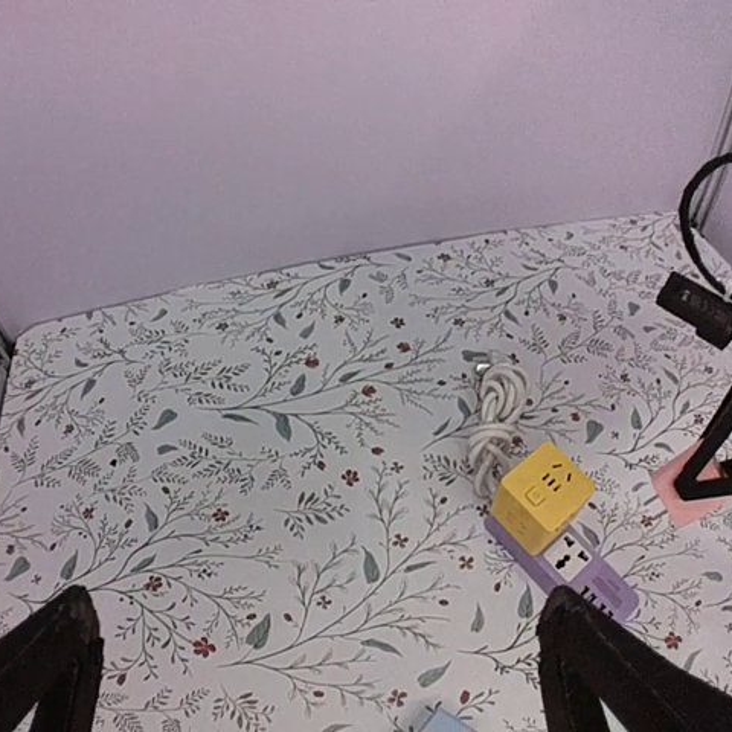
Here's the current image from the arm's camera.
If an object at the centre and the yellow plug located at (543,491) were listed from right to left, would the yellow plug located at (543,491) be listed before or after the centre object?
before
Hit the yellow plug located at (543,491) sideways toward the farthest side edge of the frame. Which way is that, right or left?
left
